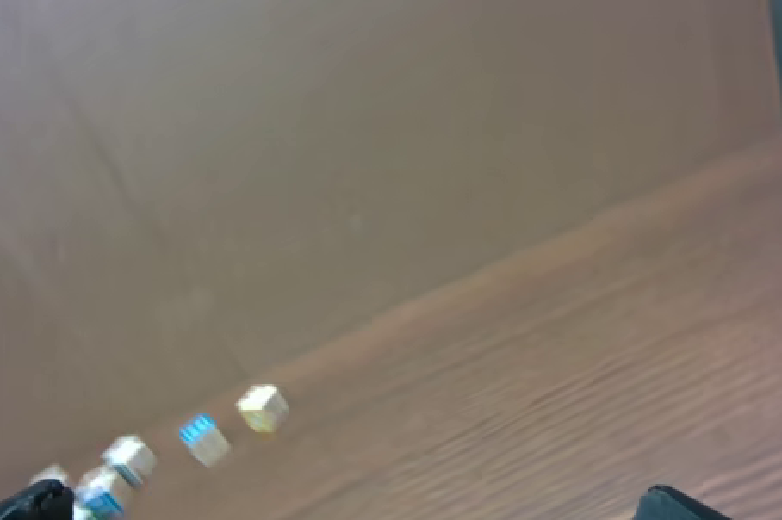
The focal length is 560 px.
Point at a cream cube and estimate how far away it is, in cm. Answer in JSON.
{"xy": [262, 407], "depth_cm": 51.6}
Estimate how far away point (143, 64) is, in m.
0.53
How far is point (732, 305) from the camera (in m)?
0.39
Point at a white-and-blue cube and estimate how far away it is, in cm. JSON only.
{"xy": [202, 436], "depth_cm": 51.6}
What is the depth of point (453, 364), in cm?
48.2
